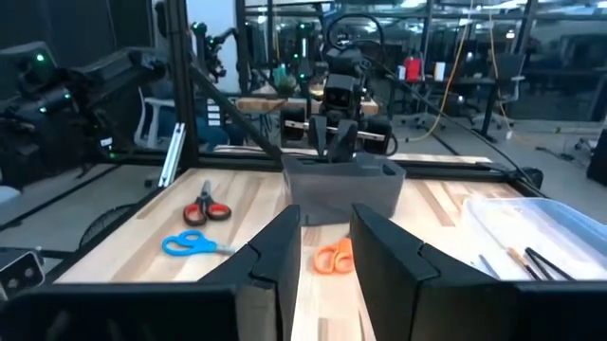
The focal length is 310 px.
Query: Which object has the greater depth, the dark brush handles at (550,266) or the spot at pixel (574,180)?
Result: The spot at pixel (574,180)
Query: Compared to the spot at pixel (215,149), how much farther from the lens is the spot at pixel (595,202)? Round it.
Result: 5 feet
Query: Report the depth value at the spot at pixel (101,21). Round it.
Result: 9 feet
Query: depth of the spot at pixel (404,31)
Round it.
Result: 12 feet
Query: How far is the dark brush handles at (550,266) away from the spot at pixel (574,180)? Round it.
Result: 10 feet
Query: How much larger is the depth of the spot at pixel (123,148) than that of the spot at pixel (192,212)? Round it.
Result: 1 foot
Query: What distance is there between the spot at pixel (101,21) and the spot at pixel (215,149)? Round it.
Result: 9 feet
